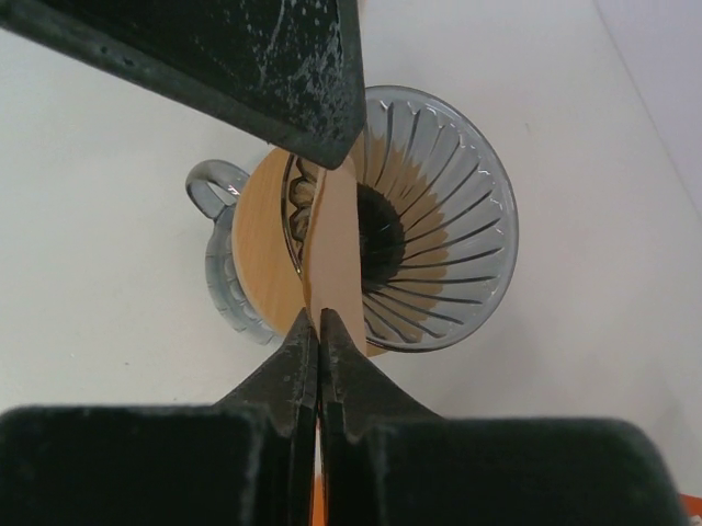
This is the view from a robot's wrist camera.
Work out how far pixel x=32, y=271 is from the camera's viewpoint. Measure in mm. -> Maybe 269 millimeters.
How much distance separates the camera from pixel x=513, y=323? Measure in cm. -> I'd say 41.8 centimeters.
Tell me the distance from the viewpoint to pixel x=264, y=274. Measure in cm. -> It's about 21.9 centimeters away.
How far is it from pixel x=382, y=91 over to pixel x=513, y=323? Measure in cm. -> roughly 28.4 centimeters
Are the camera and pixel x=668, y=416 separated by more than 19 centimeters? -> Yes.
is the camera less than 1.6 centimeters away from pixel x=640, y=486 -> No.
